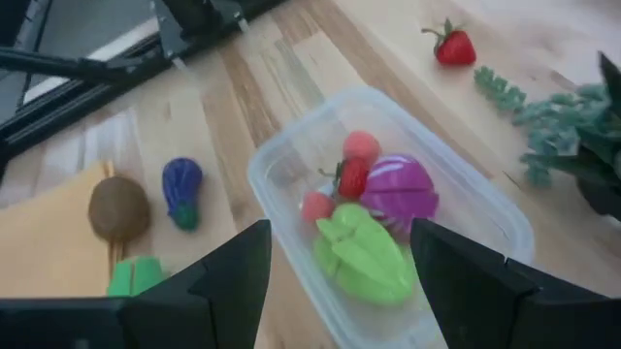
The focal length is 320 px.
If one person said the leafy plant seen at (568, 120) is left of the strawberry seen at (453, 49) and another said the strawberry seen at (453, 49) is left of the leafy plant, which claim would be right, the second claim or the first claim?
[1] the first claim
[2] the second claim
2
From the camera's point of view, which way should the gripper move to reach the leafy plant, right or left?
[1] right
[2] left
1
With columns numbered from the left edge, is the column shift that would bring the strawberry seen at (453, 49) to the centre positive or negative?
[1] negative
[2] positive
1
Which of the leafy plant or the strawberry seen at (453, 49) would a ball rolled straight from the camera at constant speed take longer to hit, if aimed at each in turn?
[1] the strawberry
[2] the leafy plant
1
